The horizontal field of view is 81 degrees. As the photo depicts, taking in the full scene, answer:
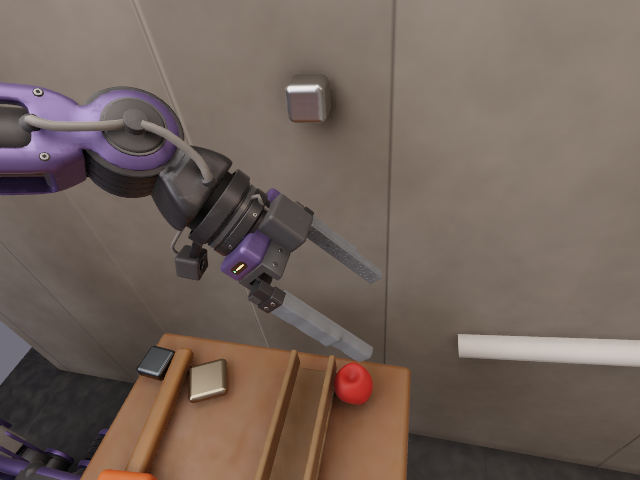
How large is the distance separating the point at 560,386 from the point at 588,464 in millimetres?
462

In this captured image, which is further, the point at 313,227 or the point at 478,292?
the point at 478,292

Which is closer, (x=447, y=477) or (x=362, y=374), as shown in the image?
(x=362, y=374)

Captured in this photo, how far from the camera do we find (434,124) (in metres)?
0.466

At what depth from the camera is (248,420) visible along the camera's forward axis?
0.500m

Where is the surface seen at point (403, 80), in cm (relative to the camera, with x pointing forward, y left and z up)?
(43.7, -9.7, 18.6)

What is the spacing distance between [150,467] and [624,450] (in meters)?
1.127

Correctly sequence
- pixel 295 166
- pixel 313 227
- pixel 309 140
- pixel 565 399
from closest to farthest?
1. pixel 313 227
2. pixel 309 140
3. pixel 295 166
4. pixel 565 399

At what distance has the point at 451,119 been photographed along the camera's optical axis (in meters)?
0.457

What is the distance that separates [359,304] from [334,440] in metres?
0.318

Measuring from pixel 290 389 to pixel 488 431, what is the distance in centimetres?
82.6

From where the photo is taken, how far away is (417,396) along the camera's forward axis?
0.987 metres

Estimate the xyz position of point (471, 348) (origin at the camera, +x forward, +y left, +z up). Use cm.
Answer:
(74.3, -30.0, -21.5)

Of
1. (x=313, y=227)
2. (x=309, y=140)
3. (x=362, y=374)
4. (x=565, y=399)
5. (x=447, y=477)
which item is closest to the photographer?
(x=313, y=227)

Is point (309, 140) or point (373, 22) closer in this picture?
point (373, 22)

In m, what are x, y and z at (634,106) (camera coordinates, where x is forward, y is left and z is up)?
(0.406, -0.340, 0.144)

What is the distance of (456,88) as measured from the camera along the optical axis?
0.431 m

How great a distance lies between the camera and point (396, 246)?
625 mm

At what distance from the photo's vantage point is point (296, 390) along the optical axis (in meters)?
0.516

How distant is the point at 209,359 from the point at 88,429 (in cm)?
105.6

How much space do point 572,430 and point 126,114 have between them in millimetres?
1169

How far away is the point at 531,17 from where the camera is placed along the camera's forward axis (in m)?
0.370

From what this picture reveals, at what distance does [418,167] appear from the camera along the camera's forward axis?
0.513m
